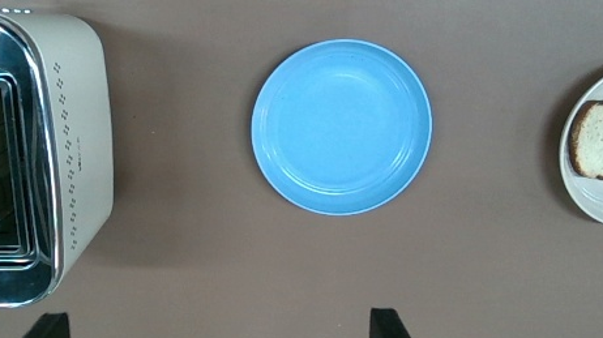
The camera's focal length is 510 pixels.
The real width of the blue plate at (343,112) is roughly 19.8 centimeters.
Checking the toaster at (15,76) against the blue plate at (343,112), the farther from the camera turns out to be the blue plate.
